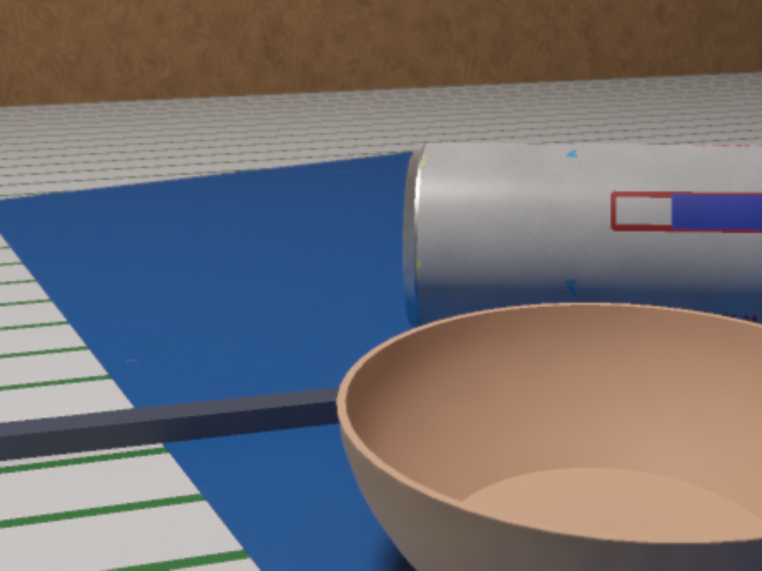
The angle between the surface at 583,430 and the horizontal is 54°.
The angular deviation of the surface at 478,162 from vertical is 66°.
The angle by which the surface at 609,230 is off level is 68°.
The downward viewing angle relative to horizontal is 18°.
